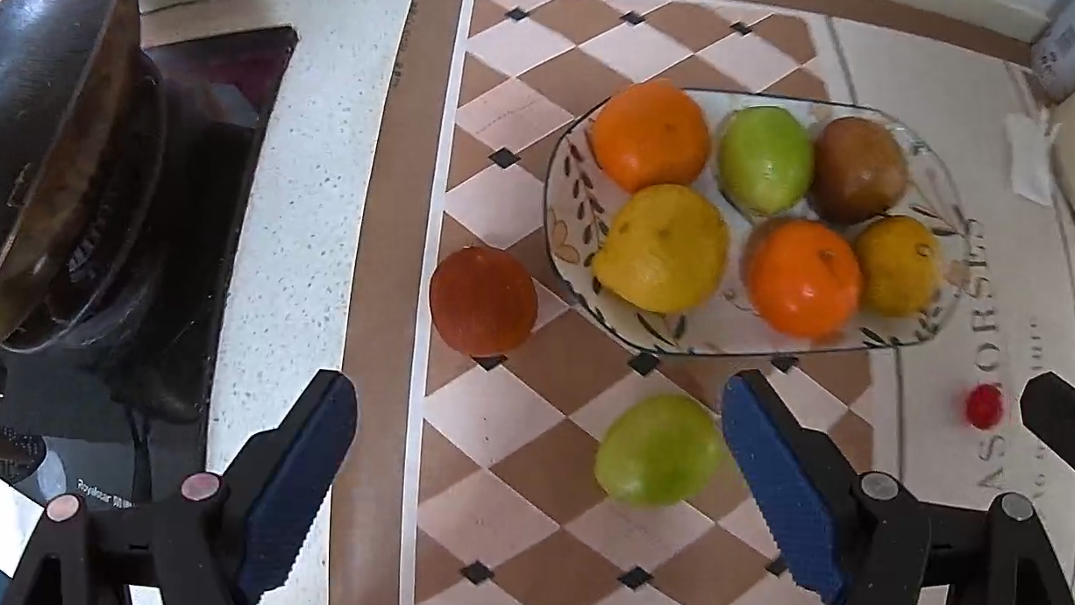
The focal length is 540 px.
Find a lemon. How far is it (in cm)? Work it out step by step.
Pixel: (661, 254)
Endpoints: (638, 306), (695, 192)
Apparent size = sqrt((695 - 638)**2 + (306 - 192)**2) = 127 px
Actual size ~ 5.9 cm
Distance from the camera = focal length * actual size / apparent size = 540 * 5.9 / 127 = 25.1 cm
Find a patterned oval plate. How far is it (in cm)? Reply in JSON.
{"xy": [583, 199], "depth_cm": 30.0}
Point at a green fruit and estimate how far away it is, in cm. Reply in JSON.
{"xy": [661, 452], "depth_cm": 21.9}
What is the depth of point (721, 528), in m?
0.245
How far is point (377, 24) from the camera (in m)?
0.371
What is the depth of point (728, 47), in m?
0.355
